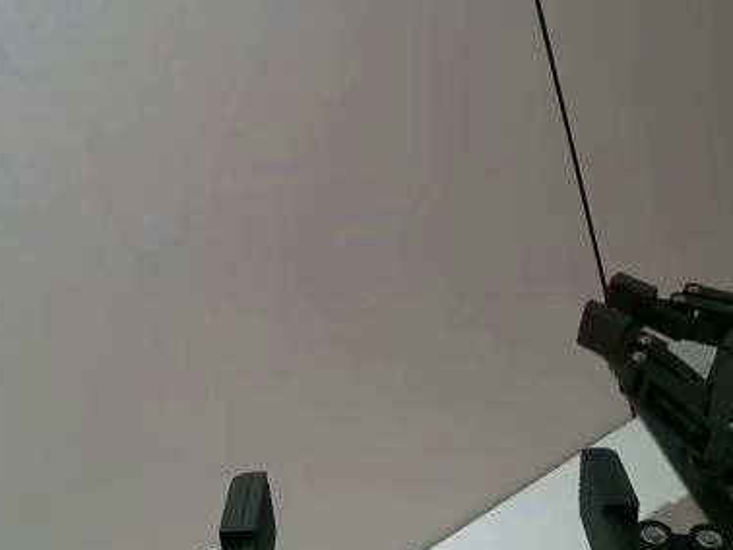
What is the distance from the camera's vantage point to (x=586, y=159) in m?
0.561

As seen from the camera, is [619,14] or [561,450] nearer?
[619,14]

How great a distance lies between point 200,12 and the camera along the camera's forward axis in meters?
0.424

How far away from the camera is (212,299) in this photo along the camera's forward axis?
1.499ft

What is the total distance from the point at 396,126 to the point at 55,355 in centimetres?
24.3

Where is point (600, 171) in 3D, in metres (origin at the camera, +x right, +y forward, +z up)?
(0.177, 0.569, 0.079)

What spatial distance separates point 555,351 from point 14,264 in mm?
377

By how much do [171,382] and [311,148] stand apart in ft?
0.532

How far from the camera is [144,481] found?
18.04 inches

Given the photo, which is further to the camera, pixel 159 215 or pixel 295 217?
pixel 295 217

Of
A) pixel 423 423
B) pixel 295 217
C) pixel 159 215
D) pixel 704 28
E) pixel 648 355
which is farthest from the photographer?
pixel 704 28

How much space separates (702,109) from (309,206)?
345 millimetres

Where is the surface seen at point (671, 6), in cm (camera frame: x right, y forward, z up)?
(23.5, 56.8, 20.7)

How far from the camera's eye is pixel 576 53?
1.772 feet

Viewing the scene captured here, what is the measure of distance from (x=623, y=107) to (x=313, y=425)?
1.072 ft

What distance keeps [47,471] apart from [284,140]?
0.229 m

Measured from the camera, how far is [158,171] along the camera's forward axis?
43.0cm

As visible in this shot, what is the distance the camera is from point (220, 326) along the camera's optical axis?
0.462m

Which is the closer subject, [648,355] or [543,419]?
[648,355]

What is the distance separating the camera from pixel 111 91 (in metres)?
0.412

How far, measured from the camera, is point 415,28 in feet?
1.584

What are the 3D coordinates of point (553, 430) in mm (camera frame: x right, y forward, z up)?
(145, 593, -120)

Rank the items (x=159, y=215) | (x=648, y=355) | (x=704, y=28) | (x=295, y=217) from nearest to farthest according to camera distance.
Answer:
(x=648, y=355) → (x=159, y=215) → (x=295, y=217) → (x=704, y=28)
